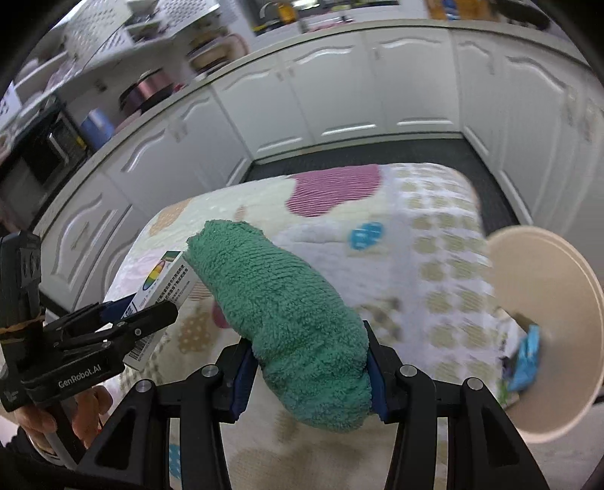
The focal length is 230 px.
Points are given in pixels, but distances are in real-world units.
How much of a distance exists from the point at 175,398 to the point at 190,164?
1.18 m

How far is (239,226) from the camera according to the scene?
10.9cm

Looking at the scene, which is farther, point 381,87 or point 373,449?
point 381,87

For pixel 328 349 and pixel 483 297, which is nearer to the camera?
pixel 328 349

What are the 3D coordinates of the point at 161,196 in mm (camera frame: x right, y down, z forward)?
(-606, -302, 824)

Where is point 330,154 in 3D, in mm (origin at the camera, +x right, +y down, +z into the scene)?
(163, -688, 1291)

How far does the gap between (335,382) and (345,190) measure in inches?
8.30

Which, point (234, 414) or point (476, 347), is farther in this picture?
point (476, 347)

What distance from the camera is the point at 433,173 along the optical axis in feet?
0.71

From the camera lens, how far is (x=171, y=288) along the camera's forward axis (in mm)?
161

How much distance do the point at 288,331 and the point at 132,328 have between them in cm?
11.2

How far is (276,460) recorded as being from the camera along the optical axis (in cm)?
12.2

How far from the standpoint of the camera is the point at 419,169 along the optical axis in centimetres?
22.6

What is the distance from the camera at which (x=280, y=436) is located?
13.2cm

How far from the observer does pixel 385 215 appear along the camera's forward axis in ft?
0.68

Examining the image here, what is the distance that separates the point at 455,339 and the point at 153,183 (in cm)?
105.2

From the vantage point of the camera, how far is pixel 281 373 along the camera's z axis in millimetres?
82

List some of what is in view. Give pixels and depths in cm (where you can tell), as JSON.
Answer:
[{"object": "beige paper bowl", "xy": [547, 301]}, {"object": "blue wrapper", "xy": [527, 358]}, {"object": "green terry cloth", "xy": [279, 313], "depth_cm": 8.4}]
